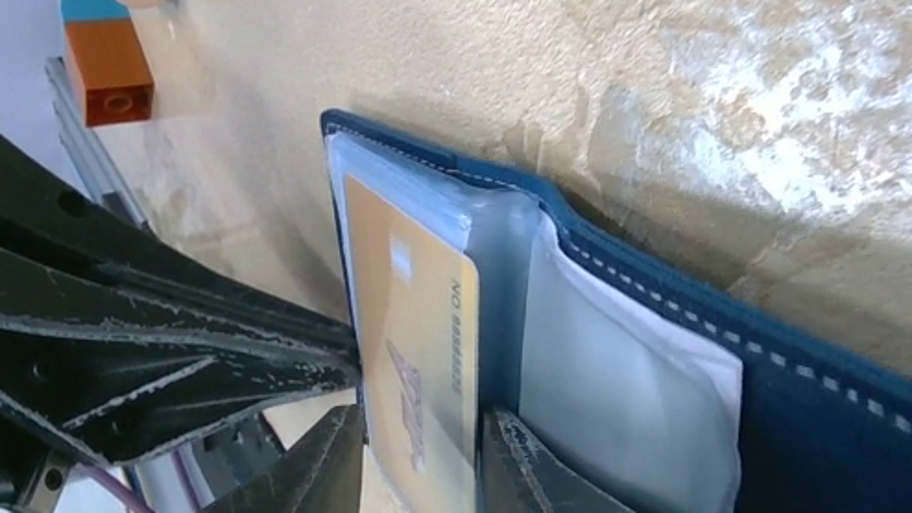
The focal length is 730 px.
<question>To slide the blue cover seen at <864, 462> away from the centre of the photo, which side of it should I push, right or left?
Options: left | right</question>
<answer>left</answer>
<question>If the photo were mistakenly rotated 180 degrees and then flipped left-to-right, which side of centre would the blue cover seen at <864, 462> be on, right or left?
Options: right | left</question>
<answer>right</answer>
